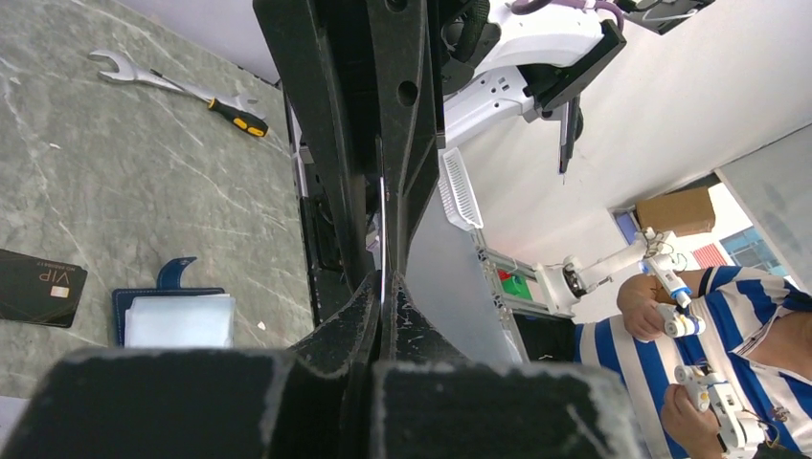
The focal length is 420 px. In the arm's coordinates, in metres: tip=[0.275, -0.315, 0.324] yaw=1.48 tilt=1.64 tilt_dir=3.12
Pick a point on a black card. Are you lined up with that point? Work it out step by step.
Black card: pixel (40, 282)
Where the gripper would land if lowered vertically: below the picture
Gap right in the picture ≈ -0.106 m
Gap up in the picture ≈ 0.109 m
Picture right, in the arm's axes = (cos(yaw), sin(yaw)) = (cos(1.48), sin(1.48)) = (0.091, 0.996)
Picture up, in the arm's axes = (-sin(yaw), cos(yaw)) = (-0.996, 0.091)
Move = gap right · picture right + gap up · picture up = -0.106 · (0.091, 0.996) + 0.109 · (-0.996, 0.091) = (-0.118, -0.096) m
Target = tip + move = (0.275, -0.315) + (-0.118, -0.096) = (0.157, -0.411) m
Distance to move = √((-0.118)² + (-0.096)²) = 0.152 m
Lined up (within 0.02 m)? 0.152 ≥ 0.02, so no
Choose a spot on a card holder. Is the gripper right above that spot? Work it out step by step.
Card holder: pixel (168, 289)
Where the gripper would land if lowered vertically: below the picture
Gap right in the picture ≈ -0.020 m
Gap up in the picture ≈ 0.145 m
Picture right, in the arm's axes = (cos(yaw), sin(yaw)) = (cos(1.48), sin(1.48)) = (0.091, 0.996)
Picture up, in the arm's axes = (-sin(yaw), cos(yaw)) = (-0.996, 0.091)
Move = gap right · picture right + gap up · picture up = -0.020 · (0.091, 0.996) + 0.145 · (-0.996, 0.091) = (-0.146, -0.007) m
Target = tip + move = (0.275, -0.315) + (-0.146, -0.007) = (0.129, -0.322) m
Distance to move = √((-0.146)² + (-0.007)²) = 0.146 m
Lined up (within 0.02 m)? 0.146 ≥ 0.02, so no
